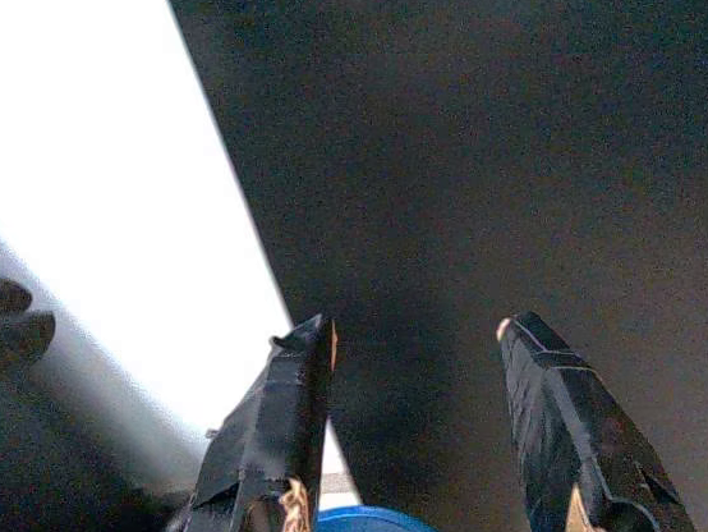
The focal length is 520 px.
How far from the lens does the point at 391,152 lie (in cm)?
35.3

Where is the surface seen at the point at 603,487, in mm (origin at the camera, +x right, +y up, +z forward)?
(32, -28, 64)

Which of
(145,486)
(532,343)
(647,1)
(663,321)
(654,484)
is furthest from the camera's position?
(145,486)

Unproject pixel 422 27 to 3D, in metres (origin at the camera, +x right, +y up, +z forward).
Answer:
(0.040, 0.139, 0.302)

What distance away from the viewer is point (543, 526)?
0.08 metres

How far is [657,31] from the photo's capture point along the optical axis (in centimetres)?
29.7

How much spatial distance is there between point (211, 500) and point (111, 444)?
91.7 cm

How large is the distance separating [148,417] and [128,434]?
52 millimetres

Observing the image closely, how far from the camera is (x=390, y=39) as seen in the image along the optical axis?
0.31 meters

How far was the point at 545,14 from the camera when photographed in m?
0.29

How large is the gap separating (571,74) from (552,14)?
0.04m

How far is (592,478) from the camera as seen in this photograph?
0.215ft

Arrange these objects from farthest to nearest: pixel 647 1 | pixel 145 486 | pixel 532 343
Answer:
pixel 145 486 > pixel 647 1 > pixel 532 343

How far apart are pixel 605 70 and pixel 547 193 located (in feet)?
0.29

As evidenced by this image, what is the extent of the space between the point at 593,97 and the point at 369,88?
0.14m

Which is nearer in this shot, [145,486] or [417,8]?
[417,8]

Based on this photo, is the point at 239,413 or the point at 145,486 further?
the point at 145,486

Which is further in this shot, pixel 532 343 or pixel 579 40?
pixel 579 40

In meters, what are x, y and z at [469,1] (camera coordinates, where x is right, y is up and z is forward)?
(0.066, 0.149, 0.293)

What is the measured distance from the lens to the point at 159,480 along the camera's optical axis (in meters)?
0.90

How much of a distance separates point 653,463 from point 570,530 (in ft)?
0.05

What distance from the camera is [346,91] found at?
1.076 feet

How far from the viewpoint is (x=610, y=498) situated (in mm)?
64
